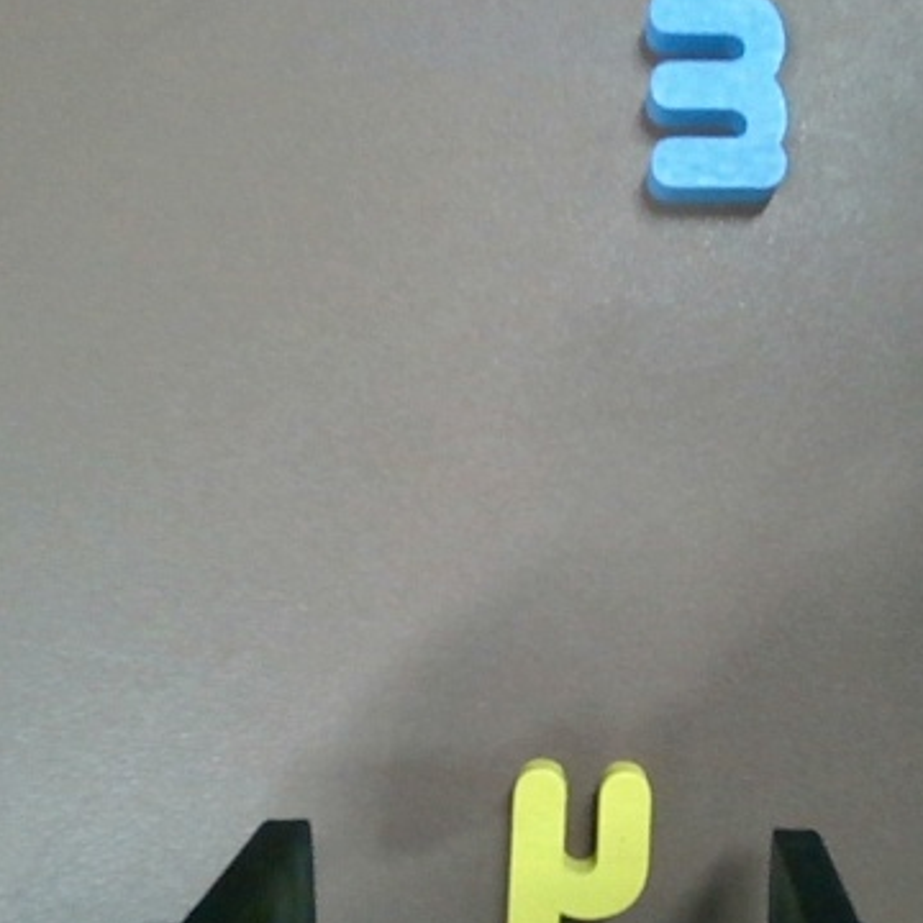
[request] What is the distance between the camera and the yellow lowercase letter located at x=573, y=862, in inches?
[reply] 7 inches
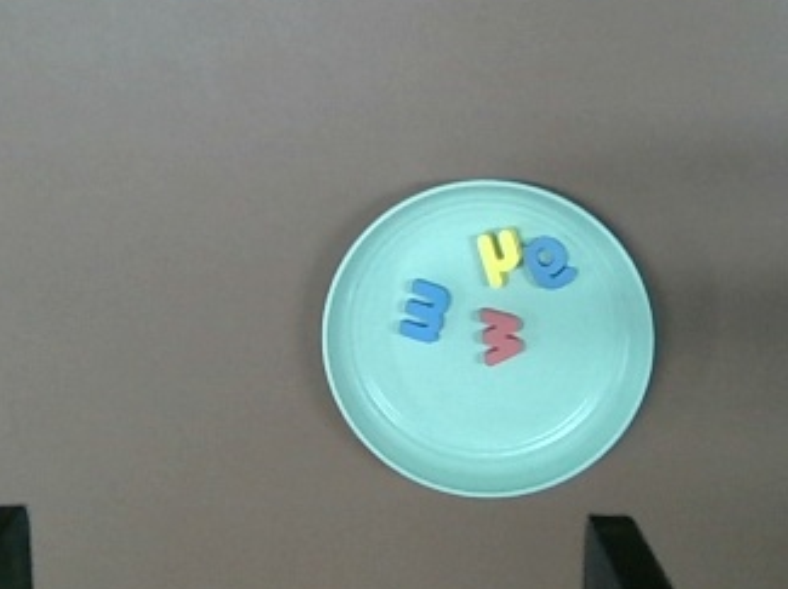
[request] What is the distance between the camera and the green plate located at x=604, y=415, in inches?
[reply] 23 inches
